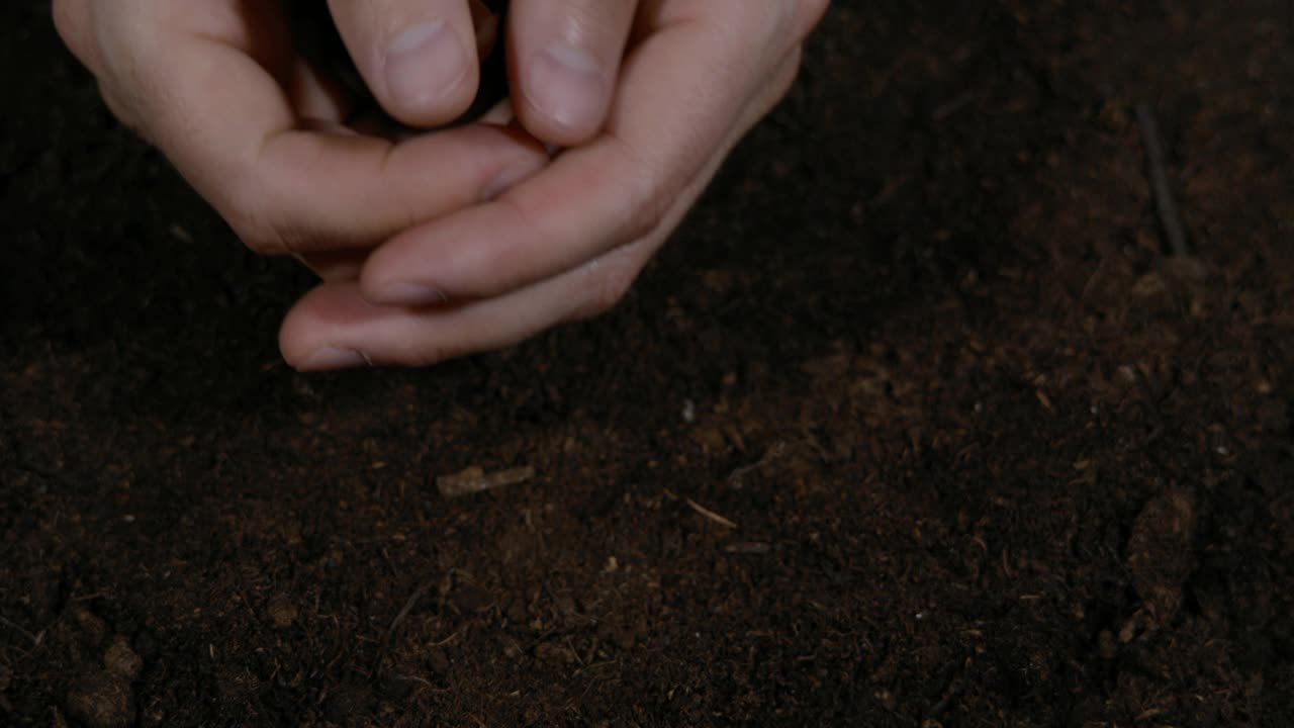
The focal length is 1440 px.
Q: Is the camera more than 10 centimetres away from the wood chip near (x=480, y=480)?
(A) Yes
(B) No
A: A
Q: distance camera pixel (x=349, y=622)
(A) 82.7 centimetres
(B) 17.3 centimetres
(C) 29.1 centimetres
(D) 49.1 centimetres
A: C
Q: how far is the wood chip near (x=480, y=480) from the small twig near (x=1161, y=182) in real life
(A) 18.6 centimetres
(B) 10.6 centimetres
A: A
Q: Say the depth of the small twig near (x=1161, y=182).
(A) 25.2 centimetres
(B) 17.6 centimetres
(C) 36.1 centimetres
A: C
